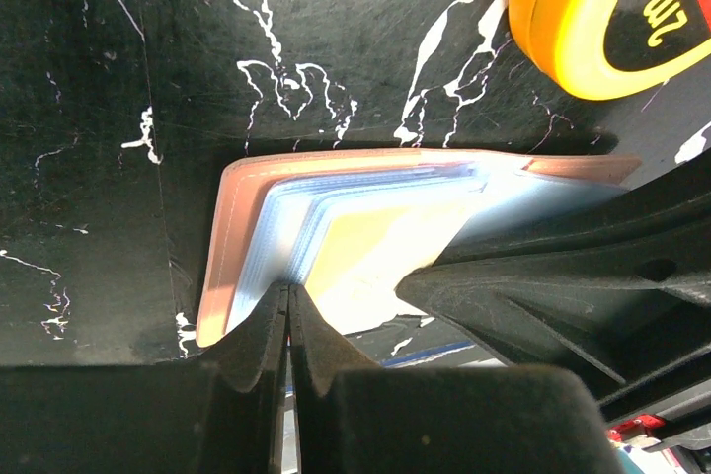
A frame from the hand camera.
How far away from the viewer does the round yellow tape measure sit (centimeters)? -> 8.5
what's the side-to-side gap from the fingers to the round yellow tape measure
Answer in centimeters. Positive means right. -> 6.6
